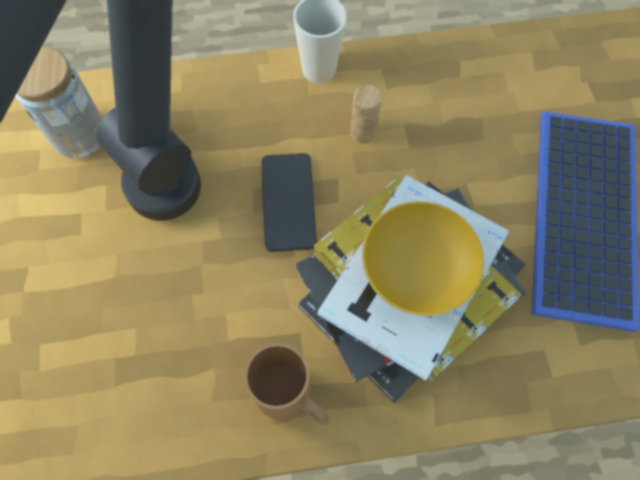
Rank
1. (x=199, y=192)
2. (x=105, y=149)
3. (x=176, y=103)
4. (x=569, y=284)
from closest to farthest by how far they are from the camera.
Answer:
(x=105, y=149)
(x=569, y=284)
(x=199, y=192)
(x=176, y=103)

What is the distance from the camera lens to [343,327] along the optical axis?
2.372ft

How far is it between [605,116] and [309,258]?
1.596ft

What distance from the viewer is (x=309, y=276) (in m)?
0.785

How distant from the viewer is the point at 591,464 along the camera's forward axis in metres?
1.541

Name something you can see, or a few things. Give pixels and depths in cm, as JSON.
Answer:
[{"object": "bowl", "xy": [423, 258], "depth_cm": 74.1}, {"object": "cup", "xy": [322, 47], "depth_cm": 84.2}]

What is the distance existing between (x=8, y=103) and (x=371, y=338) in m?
0.436

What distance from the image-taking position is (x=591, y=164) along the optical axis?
0.863 metres

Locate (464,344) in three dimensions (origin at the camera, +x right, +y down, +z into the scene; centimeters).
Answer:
(16.5, 11.9, 72.0)

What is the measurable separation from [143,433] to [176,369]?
0.268ft

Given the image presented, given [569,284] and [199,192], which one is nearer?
[569,284]

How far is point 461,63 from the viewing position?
0.944 meters

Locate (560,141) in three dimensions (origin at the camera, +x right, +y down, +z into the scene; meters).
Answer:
(0.334, -0.137, 0.876)

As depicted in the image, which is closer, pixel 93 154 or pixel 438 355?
pixel 438 355

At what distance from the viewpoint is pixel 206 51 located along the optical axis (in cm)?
199.0

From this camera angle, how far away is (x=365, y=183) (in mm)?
868

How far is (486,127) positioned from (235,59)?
0.383 m

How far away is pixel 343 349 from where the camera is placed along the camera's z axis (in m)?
0.751
